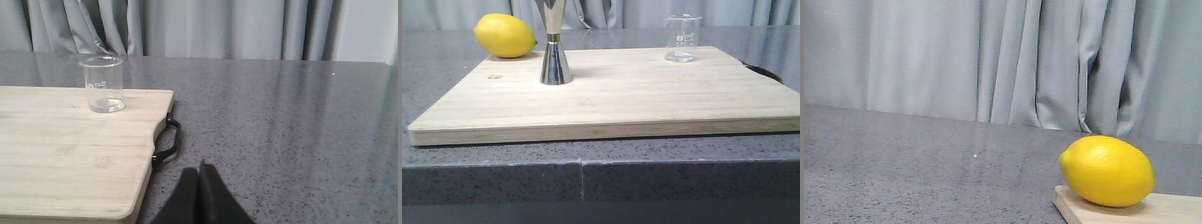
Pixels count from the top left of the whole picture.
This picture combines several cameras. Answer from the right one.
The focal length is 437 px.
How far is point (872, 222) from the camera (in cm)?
37.6
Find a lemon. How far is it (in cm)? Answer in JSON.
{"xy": [1107, 171], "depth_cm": 38.8}
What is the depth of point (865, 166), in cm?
50.3
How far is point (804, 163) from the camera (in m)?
0.49
